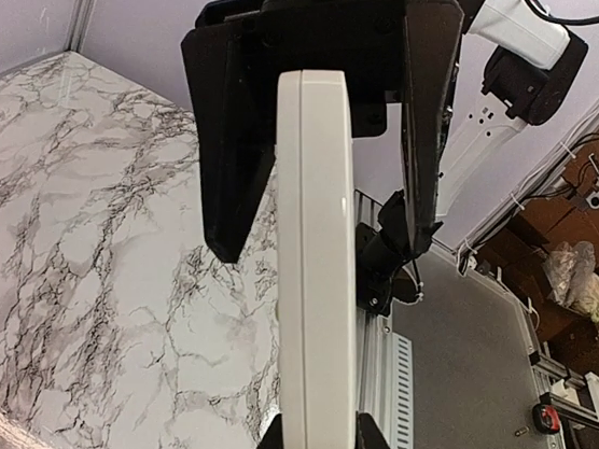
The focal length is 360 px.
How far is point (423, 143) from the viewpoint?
9.2 cm

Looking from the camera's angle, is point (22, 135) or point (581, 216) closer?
point (22, 135)

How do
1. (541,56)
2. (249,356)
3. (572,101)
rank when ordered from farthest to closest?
(572,101) > (249,356) > (541,56)

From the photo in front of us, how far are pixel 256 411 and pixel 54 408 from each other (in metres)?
0.20

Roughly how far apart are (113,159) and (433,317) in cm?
57.8

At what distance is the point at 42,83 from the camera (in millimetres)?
511

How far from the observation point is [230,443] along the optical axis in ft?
0.98

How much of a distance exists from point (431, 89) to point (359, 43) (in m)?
0.04

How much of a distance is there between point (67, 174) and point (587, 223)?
267.7 centimetres

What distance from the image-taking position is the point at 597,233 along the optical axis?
1.93 metres

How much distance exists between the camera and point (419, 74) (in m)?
0.10

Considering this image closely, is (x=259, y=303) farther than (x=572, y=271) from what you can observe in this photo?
No

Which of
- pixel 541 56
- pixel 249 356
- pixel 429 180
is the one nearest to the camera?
pixel 429 180

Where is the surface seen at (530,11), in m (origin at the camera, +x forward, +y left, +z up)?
(0.239, -0.200, 0.192)

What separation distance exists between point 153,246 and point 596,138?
2.584 ft

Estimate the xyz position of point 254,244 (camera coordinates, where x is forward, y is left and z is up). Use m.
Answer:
(0.508, 0.063, -0.029)

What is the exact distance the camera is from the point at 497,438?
449 millimetres

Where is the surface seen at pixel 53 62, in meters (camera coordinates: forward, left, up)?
(0.565, 0.492, 0.324)

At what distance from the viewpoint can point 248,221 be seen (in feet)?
0.40

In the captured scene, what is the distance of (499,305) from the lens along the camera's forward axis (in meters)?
0.75

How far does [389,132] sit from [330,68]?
59.4 centimetres

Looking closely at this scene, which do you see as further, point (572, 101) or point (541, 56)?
point (572, 101)

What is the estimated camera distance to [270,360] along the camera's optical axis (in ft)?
1.28
